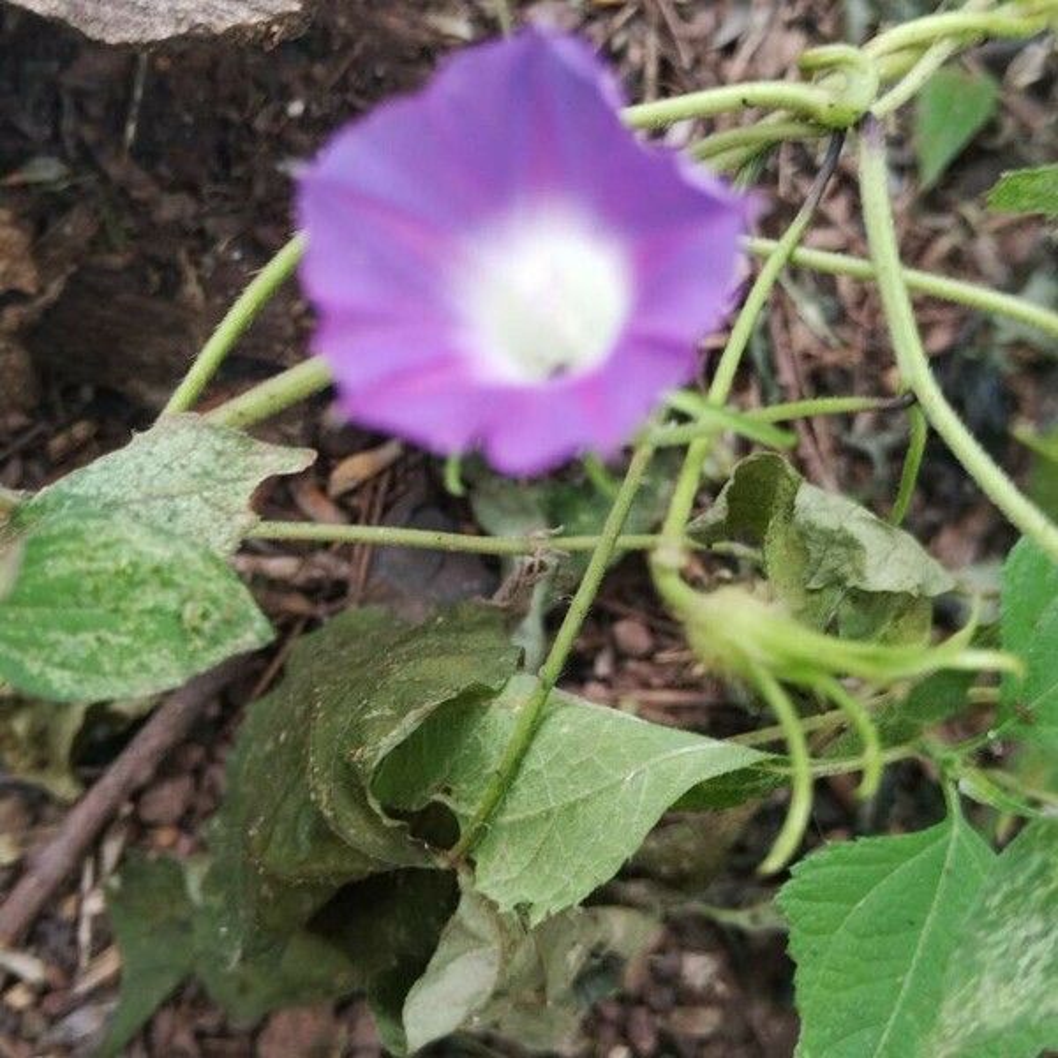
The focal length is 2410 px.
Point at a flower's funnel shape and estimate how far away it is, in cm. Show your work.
Location: (514, 260)
Endpoints: (309, 249), (736, 270)
Apparent span = sqrt((736 - 309)^2 + (270 - 249)^2) = 428 px
Actual span ≈ 4.8 cm
Distance from the camera = focal length * actual span / apparent span = 2410 * 4.8 / 428 = 27.0 cm
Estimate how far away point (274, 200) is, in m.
0.440
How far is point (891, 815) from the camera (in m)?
0.444
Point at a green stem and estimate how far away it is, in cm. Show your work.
Location: (725, 383)
Endpoints: (655, 584), (838, 133)
Apparent span = sqrt((838 - 655)^2 + (584 - 133)^2) = 487 px
Actual span ≈ 6.2 cm
Distance from the camera = focal length * actual span / apparent span = 2410 * 6.2 / 487 = 30.7 cm
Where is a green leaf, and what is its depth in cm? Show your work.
Location: (552, 790)
Endpoints: (376, 794), (760, 759)
Apparent span = sqrt((760 - 376)^2 + (794 - 759)^2) = 386 px
Actual span ≈ 5.5 cm
Distance from the camera = focal length * actual span / apparent span = 2410 * 5.5 / 386 = 34.3 cm
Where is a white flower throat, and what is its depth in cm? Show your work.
Location: (542, 297)
Endpoints: (466, 337), (623, 253)
Apparent span = sqrt((623 - 466)^2 + (337 - 253)^2) = 178 px
Actual span ≈ 2.1 cm
Distance from the camera = focal length * actual span / apparent span = 2410 * 2.1 / 178 = 28.4 cm
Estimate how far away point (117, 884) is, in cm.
43.1
